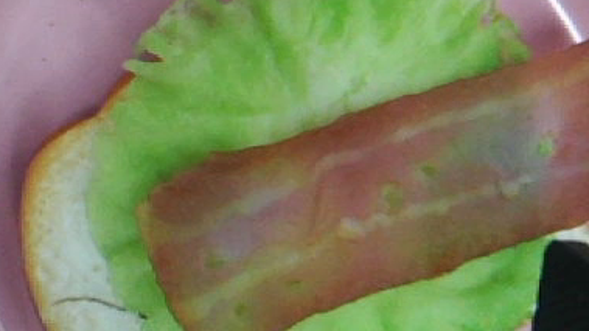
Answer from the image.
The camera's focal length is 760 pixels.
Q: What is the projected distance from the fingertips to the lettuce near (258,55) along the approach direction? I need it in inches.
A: 2.9 inches
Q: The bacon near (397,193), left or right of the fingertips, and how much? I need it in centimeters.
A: 3.5 centimeters right
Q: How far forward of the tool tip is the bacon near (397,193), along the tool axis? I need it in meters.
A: 0.045 meters
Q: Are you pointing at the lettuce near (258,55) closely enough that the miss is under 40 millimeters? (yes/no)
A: yes
